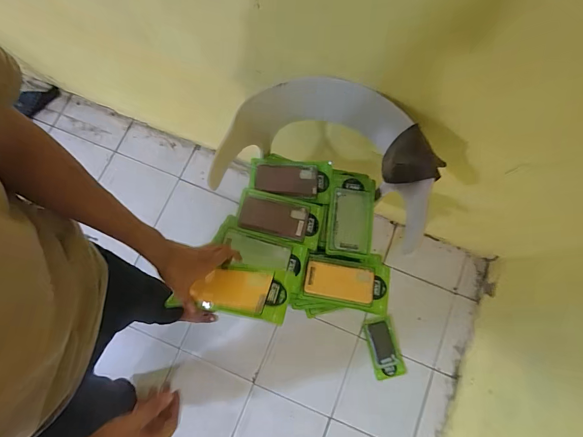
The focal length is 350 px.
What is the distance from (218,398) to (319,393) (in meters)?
0.356

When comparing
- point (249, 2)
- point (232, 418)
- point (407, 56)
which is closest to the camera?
point (249, 2)

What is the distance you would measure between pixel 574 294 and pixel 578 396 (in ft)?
0.915

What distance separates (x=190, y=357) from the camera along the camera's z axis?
4.123 ft

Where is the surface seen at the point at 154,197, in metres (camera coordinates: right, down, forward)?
(-0.561, -0.084, 1.413)

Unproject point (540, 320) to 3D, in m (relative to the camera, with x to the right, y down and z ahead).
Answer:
(0.784, 0.322, 1.138)

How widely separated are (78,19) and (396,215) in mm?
1212

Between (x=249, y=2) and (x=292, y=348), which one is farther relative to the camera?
(x=292, y=348)

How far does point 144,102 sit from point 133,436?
3.899 ft

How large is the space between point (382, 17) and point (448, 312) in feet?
3.663

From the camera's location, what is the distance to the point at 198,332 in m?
1.283

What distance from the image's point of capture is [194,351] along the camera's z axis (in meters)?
1.265

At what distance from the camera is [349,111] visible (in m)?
0.803

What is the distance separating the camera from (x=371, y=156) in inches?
42.66

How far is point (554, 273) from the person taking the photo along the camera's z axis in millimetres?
1121

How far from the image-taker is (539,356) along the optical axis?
3.630 ft

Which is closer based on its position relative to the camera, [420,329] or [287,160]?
[287,160]

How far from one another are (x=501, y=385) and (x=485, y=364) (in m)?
0.084

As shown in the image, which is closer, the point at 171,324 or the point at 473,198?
the point at 473,198

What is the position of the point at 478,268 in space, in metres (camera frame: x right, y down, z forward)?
(0.753, 0.200, 1.444)

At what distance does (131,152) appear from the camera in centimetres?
143.0

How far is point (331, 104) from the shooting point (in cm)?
78.9

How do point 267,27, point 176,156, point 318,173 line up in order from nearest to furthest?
point 267,27 < point 318,173 < point 176,156
